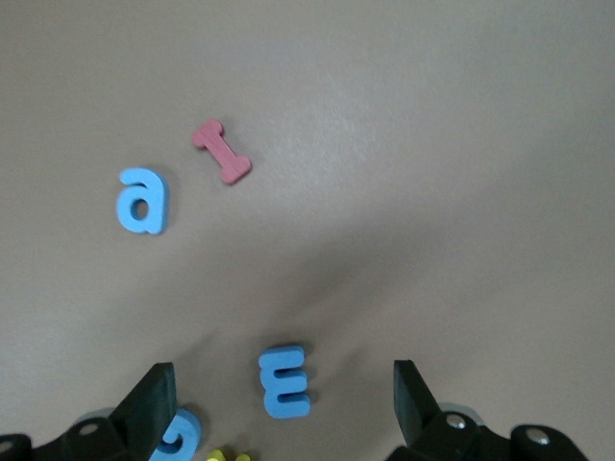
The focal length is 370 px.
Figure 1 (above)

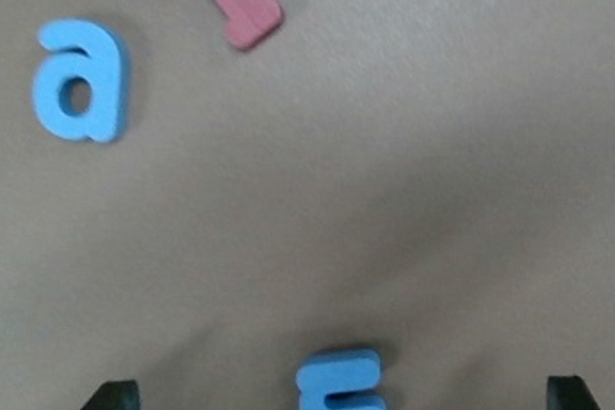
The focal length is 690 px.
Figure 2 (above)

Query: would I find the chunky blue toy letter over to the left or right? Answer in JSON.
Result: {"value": "left"}
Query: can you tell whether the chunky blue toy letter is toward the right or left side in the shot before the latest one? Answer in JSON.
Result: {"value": "left"}
